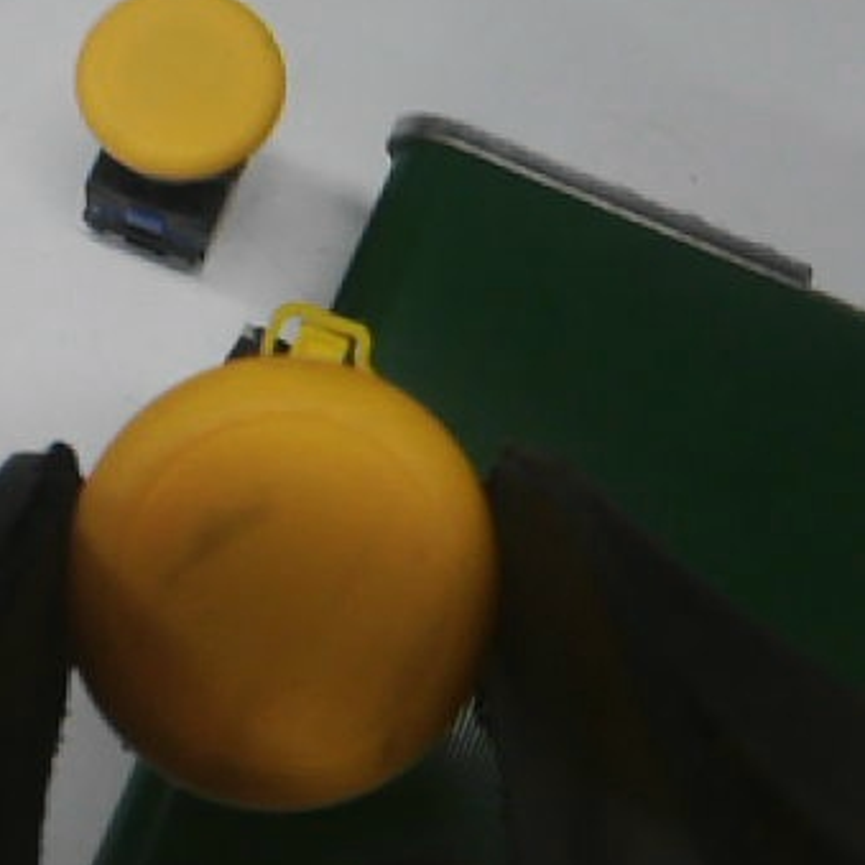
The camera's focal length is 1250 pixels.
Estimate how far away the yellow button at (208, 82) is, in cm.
22.9
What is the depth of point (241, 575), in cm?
11.2
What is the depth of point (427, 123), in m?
0.239
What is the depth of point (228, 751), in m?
0.112
